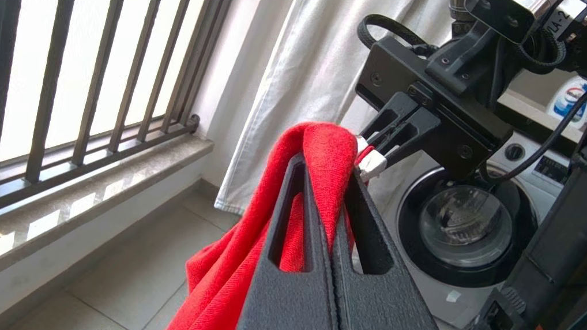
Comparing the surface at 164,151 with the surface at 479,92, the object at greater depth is the surface at 164,151.
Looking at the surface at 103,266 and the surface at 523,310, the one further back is the surface at 103,266.
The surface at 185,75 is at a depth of 1249 millimeters.
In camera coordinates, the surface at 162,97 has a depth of 1194 millimeters.
